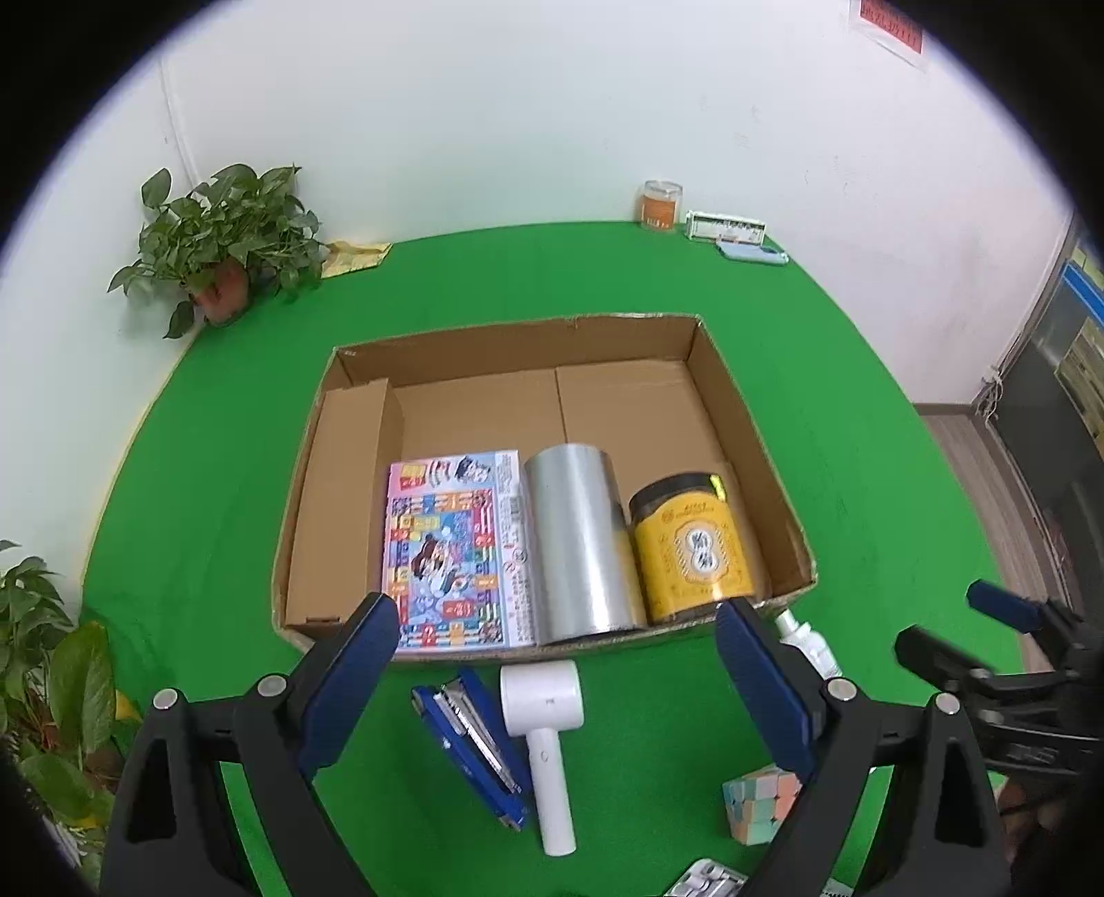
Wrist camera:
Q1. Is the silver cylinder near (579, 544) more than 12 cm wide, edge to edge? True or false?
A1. false

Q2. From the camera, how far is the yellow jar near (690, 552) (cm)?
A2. 29.7

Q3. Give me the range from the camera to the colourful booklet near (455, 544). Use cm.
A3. 35.8

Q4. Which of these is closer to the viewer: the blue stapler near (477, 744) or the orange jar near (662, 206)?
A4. blue stapler

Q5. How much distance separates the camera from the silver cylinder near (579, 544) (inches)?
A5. 12.1

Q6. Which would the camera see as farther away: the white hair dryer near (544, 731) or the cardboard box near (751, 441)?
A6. cardboard box

